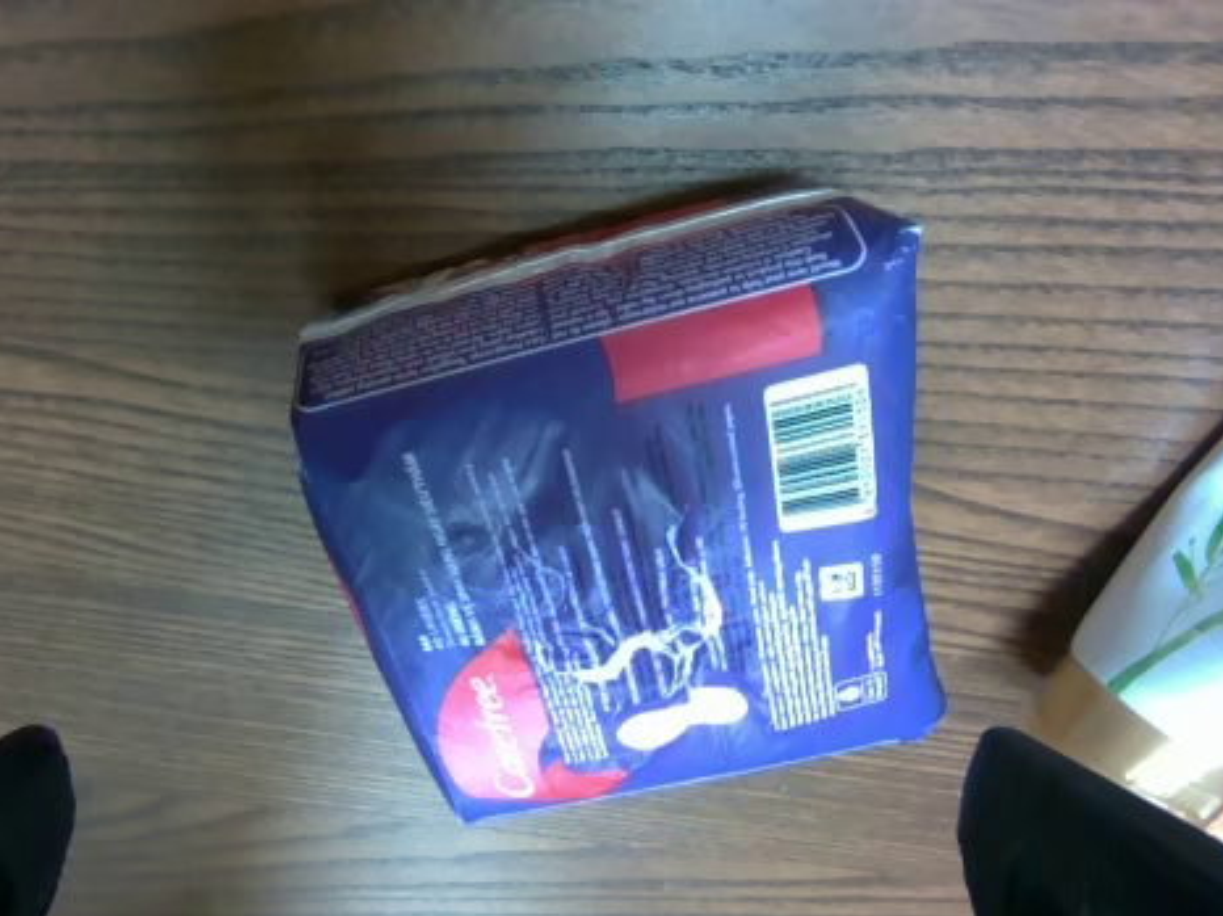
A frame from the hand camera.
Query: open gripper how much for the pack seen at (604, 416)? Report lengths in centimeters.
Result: 11.4
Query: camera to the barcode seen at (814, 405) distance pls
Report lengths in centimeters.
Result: 15.4
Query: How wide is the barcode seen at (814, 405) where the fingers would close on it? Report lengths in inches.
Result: 0.7
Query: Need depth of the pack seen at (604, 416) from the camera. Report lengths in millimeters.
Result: 154
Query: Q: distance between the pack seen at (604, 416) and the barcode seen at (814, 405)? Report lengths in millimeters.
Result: 38
